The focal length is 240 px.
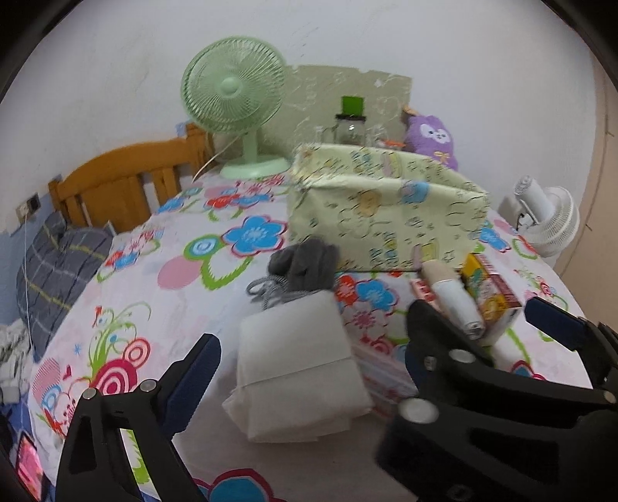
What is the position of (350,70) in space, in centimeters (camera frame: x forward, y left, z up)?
(45.7, -10.4, 52.9)

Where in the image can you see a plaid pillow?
[57, 266]

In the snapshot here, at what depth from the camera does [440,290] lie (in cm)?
18.6

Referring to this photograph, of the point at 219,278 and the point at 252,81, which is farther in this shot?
the point at 252,81

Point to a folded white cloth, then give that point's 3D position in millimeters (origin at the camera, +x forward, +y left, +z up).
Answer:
[297,355], at (126, 8, -48)

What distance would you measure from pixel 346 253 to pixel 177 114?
0.684m

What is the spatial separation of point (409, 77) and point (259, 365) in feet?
2.401

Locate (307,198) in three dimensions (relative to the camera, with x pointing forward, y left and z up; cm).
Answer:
(17.6, 0.3, 5.4)

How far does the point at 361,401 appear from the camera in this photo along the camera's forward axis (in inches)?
4.24

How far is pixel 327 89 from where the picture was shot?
497mm

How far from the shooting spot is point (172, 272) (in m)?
0.233

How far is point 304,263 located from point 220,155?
607mm

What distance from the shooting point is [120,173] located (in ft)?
1.888

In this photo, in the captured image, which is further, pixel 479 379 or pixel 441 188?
pixel 441 188

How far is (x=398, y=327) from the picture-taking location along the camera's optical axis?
18.2 cm

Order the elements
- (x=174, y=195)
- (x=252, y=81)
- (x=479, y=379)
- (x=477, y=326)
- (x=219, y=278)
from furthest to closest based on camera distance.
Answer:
1. (x=174, y=195)
2. (x=252, y=81)
3. (x=219, y=278)
4. (x=477, y=326)
5. (x=479, y=379)

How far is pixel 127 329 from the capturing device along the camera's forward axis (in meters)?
0.167

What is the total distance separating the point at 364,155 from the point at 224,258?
0.223 m

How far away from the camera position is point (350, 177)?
16.9 centimetres
